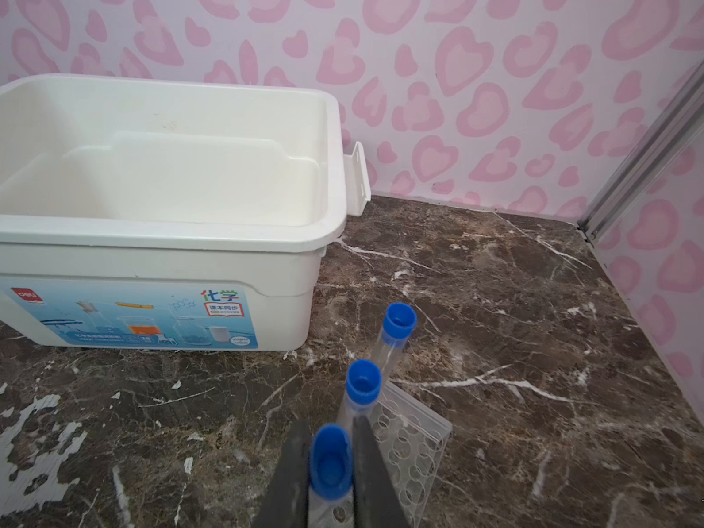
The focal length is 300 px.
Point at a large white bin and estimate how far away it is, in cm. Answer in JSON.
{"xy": [131, 224], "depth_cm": 16.9}
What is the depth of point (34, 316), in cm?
24.9
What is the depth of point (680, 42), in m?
0.36
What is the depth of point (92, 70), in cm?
48.0
